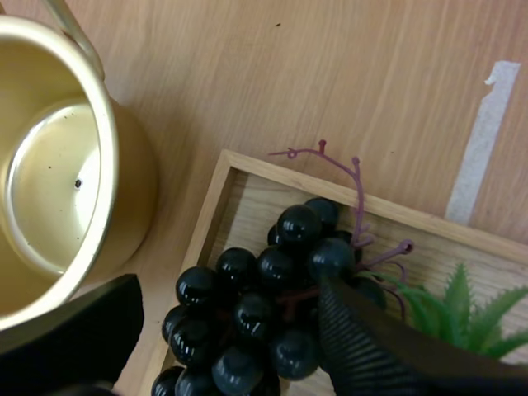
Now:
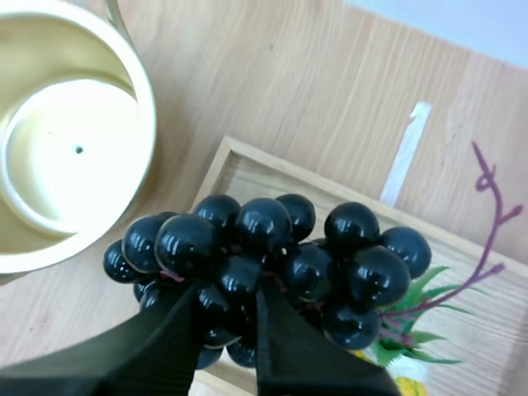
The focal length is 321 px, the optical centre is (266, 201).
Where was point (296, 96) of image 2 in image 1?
[315, 82]
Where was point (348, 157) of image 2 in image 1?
[394, 156]
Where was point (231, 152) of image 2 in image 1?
[232, 169]
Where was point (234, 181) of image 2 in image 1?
[242, 204]
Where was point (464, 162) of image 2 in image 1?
out of view
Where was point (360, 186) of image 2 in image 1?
[415, 193]
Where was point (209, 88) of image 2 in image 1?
[208, 91]
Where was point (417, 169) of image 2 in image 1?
[503, 160]
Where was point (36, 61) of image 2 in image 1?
[20, 93]
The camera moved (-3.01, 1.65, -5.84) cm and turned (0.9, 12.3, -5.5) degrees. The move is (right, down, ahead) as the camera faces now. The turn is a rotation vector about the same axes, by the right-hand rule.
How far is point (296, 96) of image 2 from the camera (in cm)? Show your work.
Same point in image 1: (315, 82)
Lens distortion: small
With the camera's turn undone = (315, 82) rotated by (-0.9, -12.3, 5.5) degrees = (256, 91)
Disparity in x = 256 - 296 = -40 px
Pixels from centre = 256 - 266 = -10 px
Depth = (focal length * move right - pixels from centre * move ahead) / disparity = (321 * (-3.01) - (-10) * (-5.84)) / (-40) = (-966.21 - 58.4) / (-40) = -1024.61 / (-40) = 25.6 cm
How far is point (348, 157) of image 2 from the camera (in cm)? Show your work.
Same point in image 1: (394, 156)
Lens distortion: small
With the camera's turn undone = (394, 156) rotated by (-0.9, -12.3, 5.5) degrees = (322, 172)
Disparity in x = 322 - 348 = -26 px
Pixels from centre = 322 - 266 = 56 px
Depth = (focal length * move right - pixels from centre * move ahead) / disparity = (321 * (-3.01) - 56 * (-5.84)) / (-26) = (-966.21 - (-327.04)) / (-26) = -639.17 / (-26) = 24.6 cm
